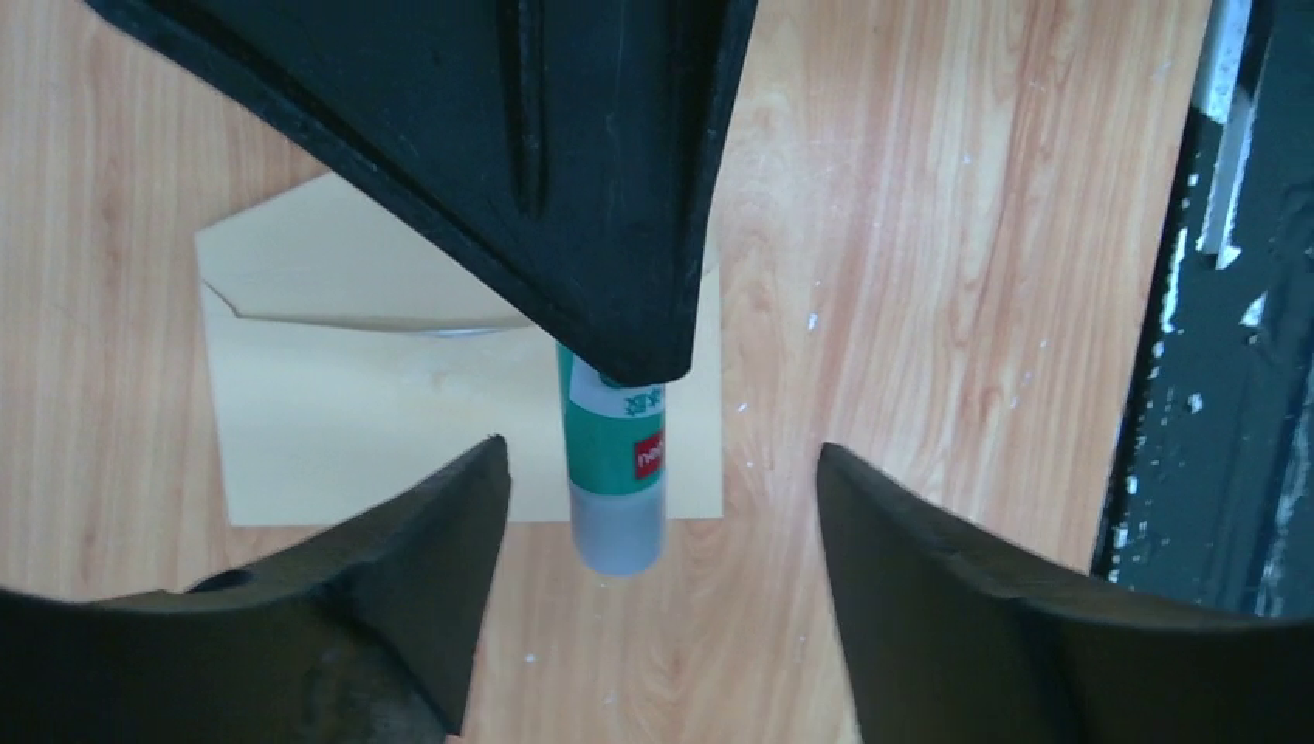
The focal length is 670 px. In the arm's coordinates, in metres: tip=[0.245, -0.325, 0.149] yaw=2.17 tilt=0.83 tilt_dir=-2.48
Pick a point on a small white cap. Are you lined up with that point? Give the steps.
Small white cap: pixel (617, 523)
Where the gripper would land if it went straight down: (662, 456)
Offset right in the picture: about -0.007 m
Offset up in the picture: about -0.009 m
Picture right, in the arm's axes = (cos(yaw), sin(yaw)) = (cos(2.17), sin(2.17)) = (-0.564, 0.826)
Picture up, in the arm's axes = (-sin(yaw), cos(yaw)) = (-0.826, -0.564)
Move = offset right * picture right + offset up * picture up = -0.007 * (-0.564, 0.826) + (-0.009) * (-0.826, -0.564) = (0.011, -0.001) m
Goal = tip + move = (0.245, -0.325) + (0.011, -0.001) = (0.256, -0.326) m
Distance to move = sqrt(0.011^2 + (-0.001)^2) = 0.011 m
Lined up (within 0.02 m)? 0.011 < 0.02, so yes
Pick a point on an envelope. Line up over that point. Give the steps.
Envelope: pixel (380, 365)
Where the gripper would land if it went straight down: (662, 456)
Offset right in the picture: about -0.130 m
Offset up in the picture: about 0.014 m
Picture right, in the arm's axes = (cos(yaw), sin(yaw)) = (cos(2.17), sin(2.17)) = (-0.564, 0.826)
Picture up, in the arm's axes = (-sin(yaw), cos(yaw)) = (-0.826, -0.564)
Move = offset right * picture right + offset up * picture up = -0.130 * (-0.564, 0.826) + 0.014 * (-0.826, -0.564) = (0.062, -0.115) m
Goal = tip + move = (0.245, -0.325) + (0.062, -0.115) = (0.307, -0.440) m
Distance to move = sqrt(0.062^2 + (-0.115)^2) = 0.131 m
Lined up before moving (within 0.02 m)? 0.131 >= 0.02, so no
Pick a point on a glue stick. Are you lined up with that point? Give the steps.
Glue stick: pixel (614, 417)
Where the gripper would land if it went straight down: (662, 456)
Offset right in the picture: about -0.006 m
Offset up in the picture: about 0.013 m
Picture right, in the arm's axes = (cos(yaw), sin(yaw)) = (cos(2.17), sin(2.17)) = (-0.564, 0.826)
Picture up, in the arm's axes = (-sin(yaw), cos(yaw)) = (-0.826, -0.564)
Move = offset right * picture right + offset up * picture up = -0.006 * (-0.564, 0.826) + 0.013 * (-0.826, -0.564) = (-0.007, -0.012) m
Goal = tip + move = (0.245, -0.325) + (-0.007, -0.012) = (0.238, -0.337) m
Distance to move = sqrt((-0.007)^2 + (-0.012)^2) = 0.014 m
Lined up (within 0.02 m)? 0.014 < 0.02, so yes
